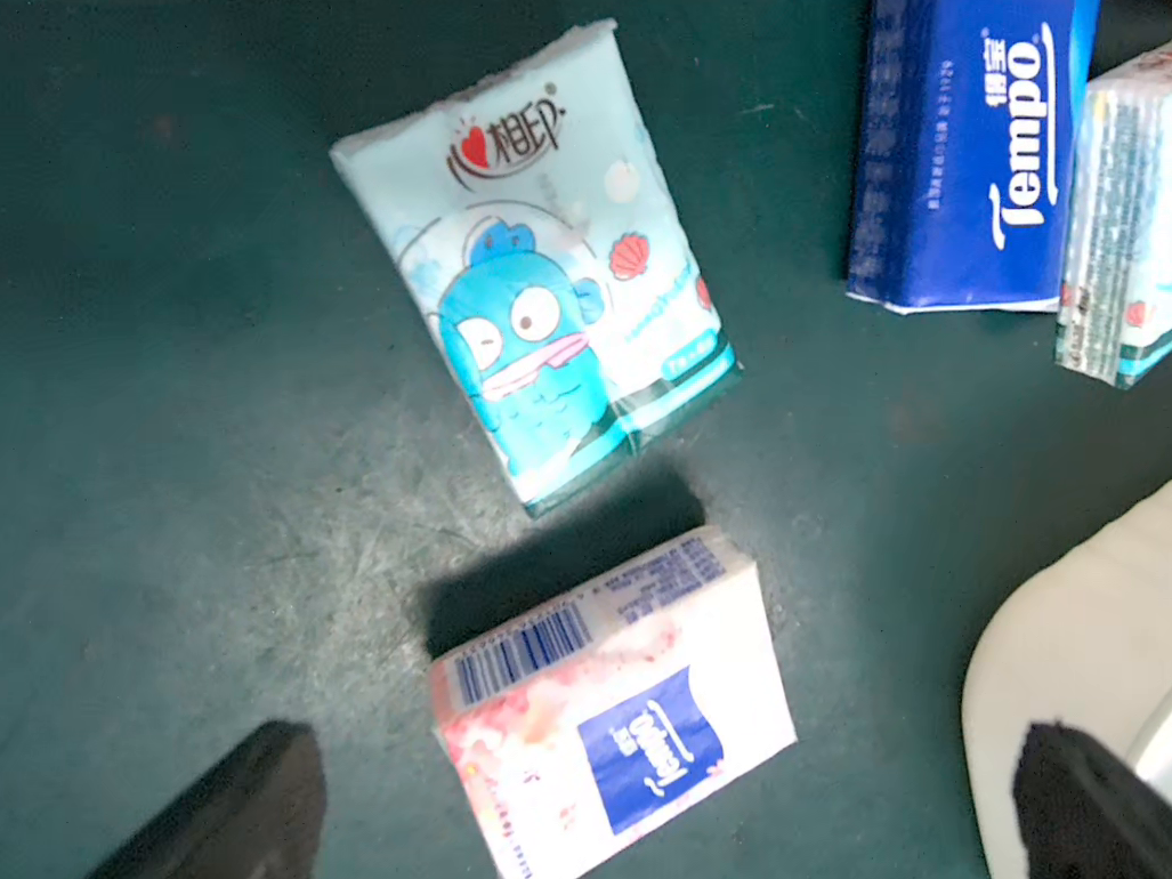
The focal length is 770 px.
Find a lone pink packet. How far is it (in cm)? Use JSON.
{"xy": [608, 718], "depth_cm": 16.1}
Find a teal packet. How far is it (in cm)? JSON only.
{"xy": [539, 269], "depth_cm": 13.4}
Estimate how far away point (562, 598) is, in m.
0.178
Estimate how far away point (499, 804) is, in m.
0.156
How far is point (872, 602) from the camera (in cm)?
22.5
